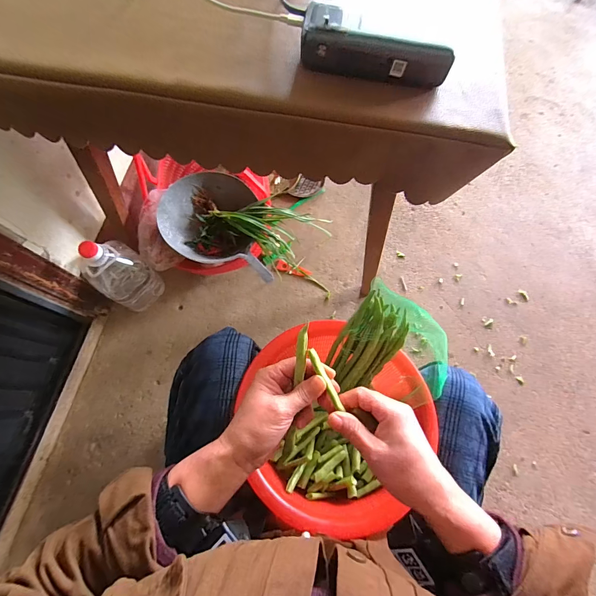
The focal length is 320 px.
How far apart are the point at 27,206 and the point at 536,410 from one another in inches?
48.12

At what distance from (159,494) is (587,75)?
1769mm

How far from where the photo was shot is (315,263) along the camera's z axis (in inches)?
36.71

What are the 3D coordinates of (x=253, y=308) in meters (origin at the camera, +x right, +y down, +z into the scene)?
(-0.123, 0.028, 0.900)

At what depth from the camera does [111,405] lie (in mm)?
789

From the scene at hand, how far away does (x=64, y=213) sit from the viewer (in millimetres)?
676

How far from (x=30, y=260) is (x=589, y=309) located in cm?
135.7

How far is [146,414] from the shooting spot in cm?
80.5

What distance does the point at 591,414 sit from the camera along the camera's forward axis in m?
0.808

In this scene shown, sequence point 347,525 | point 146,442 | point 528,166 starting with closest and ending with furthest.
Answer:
point 347,525
point 146,442
point 528,166

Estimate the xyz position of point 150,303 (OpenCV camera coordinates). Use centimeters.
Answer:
(-39.6, 1.5, 86.8)

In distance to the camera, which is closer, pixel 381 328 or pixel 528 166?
pixel 381 328

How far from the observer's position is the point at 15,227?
0.584 m

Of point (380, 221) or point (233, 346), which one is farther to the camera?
point (380, 221)

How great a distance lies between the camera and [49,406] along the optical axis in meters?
0.746

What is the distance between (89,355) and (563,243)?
53.88 inches

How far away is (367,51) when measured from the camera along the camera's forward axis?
33.0cm

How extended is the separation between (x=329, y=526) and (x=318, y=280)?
0.638 metres

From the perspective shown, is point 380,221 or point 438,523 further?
point 380,221

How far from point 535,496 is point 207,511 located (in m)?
0.834

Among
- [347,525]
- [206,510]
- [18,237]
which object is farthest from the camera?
[18,237]

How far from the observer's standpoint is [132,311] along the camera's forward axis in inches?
33.77

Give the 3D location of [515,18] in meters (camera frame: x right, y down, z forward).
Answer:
(0.863, -1.107, 1.255)
